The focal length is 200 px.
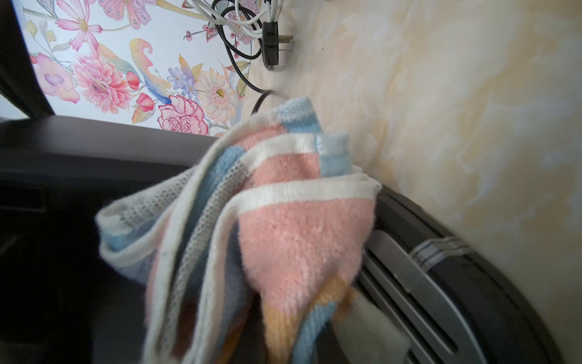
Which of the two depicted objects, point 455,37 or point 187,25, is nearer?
point 455,37

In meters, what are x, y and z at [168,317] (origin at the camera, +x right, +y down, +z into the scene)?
(-0.038, 0.041, 0.064)

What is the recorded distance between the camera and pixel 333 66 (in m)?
0.183

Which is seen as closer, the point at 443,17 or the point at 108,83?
the point at 443,17

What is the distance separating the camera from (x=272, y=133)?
0.069 m

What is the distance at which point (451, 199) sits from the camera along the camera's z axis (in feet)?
0.301

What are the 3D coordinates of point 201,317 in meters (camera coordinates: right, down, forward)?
(-0.026, 0.039, 0.061)

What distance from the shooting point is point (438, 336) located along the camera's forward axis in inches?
2.53

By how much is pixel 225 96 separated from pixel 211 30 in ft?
0.495

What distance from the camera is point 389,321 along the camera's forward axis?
0.076 m

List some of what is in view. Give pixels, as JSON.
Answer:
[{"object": "slotted drip tray", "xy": [425, 284]}]

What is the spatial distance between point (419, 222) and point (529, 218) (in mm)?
33

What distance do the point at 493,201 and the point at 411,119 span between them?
0.052 metres

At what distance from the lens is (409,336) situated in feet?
0.254

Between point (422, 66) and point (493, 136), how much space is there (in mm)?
50

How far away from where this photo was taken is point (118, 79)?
500mm

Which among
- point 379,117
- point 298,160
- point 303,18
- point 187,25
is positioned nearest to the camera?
point 298,160

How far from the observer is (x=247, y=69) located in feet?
1.882
